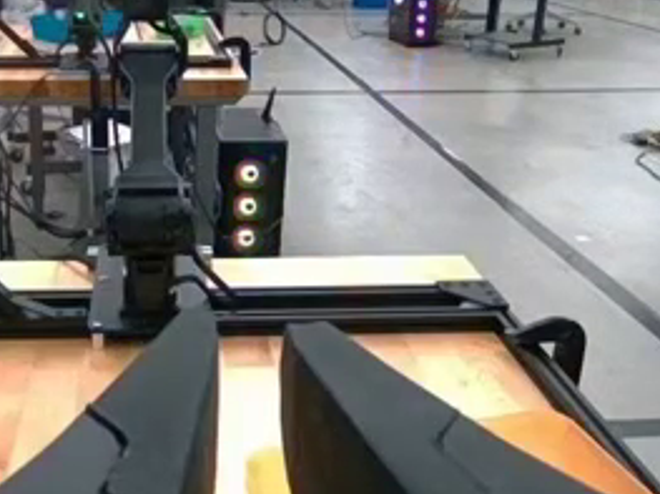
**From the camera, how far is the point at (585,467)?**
Roughly 654 mm.

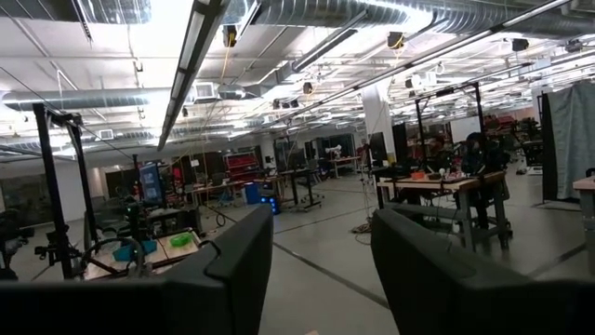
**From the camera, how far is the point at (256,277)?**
Roughly 79 mm.

